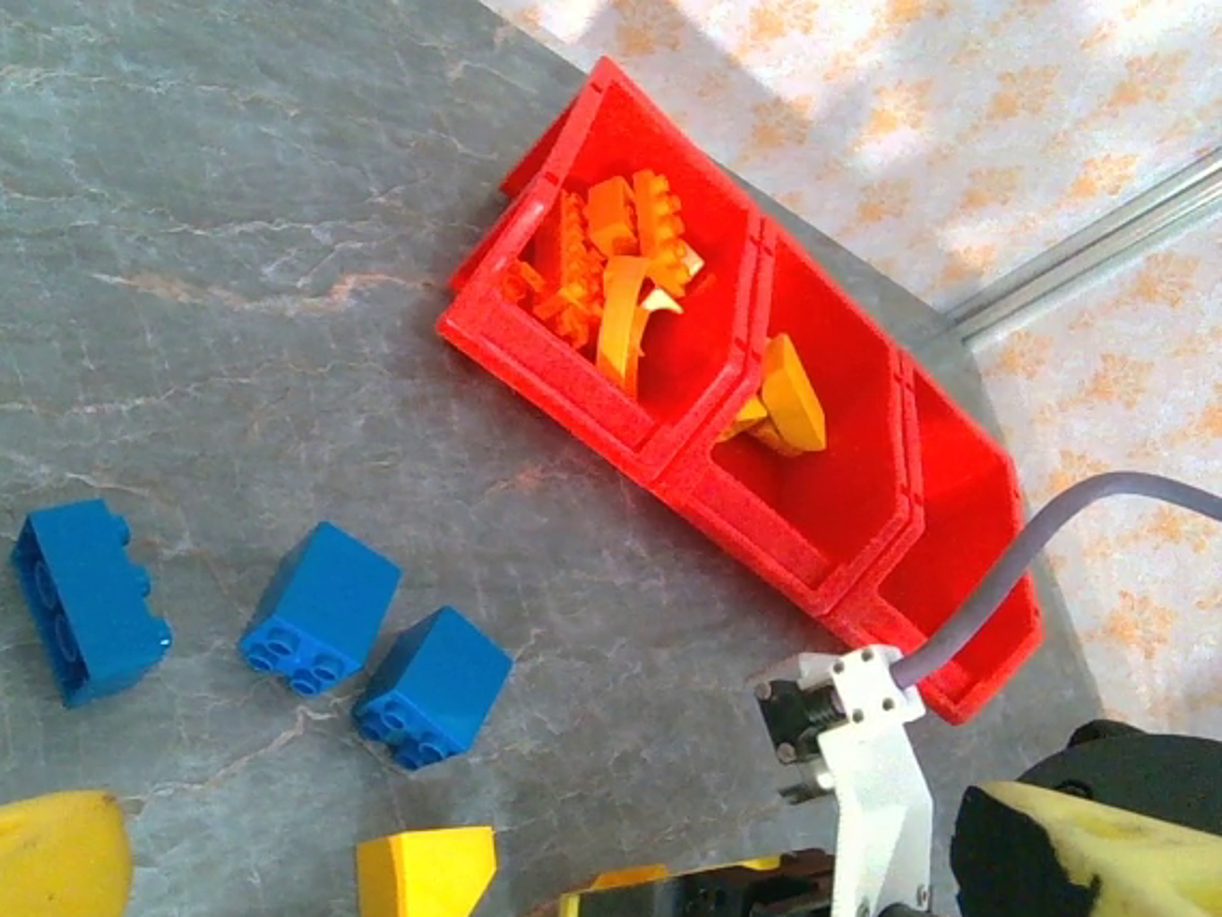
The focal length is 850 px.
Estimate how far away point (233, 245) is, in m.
0.332
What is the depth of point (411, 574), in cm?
32.1
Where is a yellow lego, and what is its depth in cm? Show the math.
Position in the image: (422, 879)
Endpoints: (358, 898), (483, 892)
Apparent span = √((483 − 358)² + (898 − 892)²) = 125 px
Actual span ≈ 3.8 cm
Distance = focal length × actual span / apparent span = 850 × 3.8 / 125 = 25.8 cm
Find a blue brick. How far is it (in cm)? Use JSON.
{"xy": [78, 578], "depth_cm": 21.8}
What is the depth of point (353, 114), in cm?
40.9
